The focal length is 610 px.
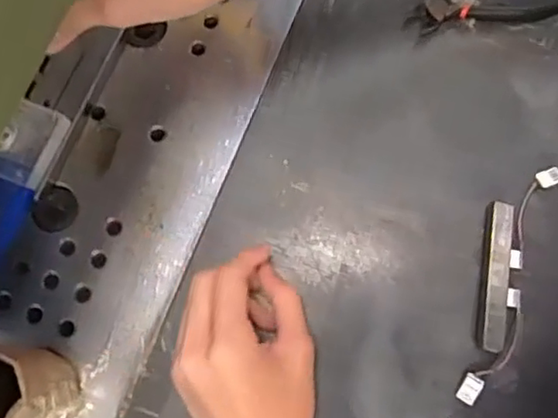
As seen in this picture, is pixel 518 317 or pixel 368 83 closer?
pixel 518 317

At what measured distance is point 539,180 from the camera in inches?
16.78

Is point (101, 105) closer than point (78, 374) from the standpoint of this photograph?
No

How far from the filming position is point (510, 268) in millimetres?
414

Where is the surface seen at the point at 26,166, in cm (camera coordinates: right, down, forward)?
(-14.2, -2.4, 34.7)

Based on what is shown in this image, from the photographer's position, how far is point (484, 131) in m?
0.442

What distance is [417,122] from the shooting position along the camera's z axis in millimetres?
448

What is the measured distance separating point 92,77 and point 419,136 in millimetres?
251

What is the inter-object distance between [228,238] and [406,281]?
12.7cm

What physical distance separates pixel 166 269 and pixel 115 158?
3.68 inches

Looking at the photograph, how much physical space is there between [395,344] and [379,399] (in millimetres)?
37

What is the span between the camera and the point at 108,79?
46.4 cm

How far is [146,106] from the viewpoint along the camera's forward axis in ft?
1.511

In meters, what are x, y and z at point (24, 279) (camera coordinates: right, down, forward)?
(-0.179, 0.049, 0.439)

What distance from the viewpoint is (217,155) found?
1.467 feet

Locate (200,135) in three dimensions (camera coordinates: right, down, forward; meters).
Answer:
(-0.058, -0.054, 0.451)

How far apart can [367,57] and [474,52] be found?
0.082 metres

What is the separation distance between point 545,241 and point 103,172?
319 mm

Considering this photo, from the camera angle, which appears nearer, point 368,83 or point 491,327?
point 491,327

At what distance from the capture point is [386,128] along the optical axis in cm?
44.8

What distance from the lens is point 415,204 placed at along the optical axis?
0.434 m
